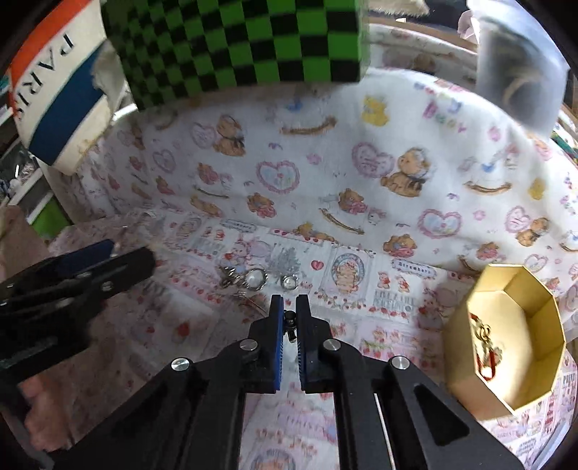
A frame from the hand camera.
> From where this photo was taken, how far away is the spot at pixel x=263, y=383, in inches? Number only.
2.5
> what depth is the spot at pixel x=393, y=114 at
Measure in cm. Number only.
10.0
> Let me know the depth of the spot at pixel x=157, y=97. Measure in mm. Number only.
116
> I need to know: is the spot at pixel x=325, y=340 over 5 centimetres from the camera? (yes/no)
Yes.
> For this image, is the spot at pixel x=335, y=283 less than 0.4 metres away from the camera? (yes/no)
Yes.
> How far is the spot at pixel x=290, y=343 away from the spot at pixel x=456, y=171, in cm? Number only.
16.2
